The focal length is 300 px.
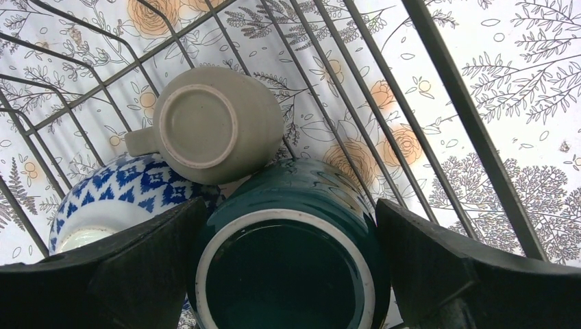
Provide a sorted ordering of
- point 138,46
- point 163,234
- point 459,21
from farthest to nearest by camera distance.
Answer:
point 138,46 > point 459,21 > point 163,234

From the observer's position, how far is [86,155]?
0.230m

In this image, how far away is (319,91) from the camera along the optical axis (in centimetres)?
20.6

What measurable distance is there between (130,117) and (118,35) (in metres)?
0.060

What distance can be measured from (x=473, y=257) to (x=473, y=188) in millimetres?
155

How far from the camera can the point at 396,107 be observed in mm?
203

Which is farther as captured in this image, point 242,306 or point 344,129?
point 344,129

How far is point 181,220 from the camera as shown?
0.392 feet

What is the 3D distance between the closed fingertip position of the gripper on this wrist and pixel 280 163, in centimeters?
4.5

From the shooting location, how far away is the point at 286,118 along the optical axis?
0.692 feet

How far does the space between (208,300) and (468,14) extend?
22.6 centimetres

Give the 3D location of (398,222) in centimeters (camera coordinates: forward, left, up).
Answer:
(11.6, -4.2, -2.2)

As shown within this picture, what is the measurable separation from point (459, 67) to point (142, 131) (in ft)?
0.660

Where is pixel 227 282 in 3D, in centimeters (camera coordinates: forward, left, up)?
(11.1, 2.4, -4.3)

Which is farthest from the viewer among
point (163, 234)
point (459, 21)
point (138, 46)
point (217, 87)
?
point (138, 46)

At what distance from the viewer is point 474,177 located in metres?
0.204

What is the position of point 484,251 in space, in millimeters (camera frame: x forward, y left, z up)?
(80, -53, -23)

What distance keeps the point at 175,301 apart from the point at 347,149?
0.470ft

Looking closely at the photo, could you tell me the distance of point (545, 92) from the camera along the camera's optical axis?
0.193m

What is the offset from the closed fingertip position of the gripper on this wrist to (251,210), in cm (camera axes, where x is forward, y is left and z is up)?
(-4.3, 1.3, 0.3)

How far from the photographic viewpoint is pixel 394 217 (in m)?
0.120

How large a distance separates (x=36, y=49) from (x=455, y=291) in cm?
30.2

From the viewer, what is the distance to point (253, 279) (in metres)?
0.109

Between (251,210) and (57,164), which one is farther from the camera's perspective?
(57,164)

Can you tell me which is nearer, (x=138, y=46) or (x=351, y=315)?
(x=351, y=315)

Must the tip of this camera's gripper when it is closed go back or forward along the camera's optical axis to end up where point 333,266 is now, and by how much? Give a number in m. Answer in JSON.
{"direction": "back", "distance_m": 0.044}

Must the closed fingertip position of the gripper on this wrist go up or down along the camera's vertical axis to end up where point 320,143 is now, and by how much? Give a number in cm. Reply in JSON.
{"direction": "up", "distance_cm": 3.6}
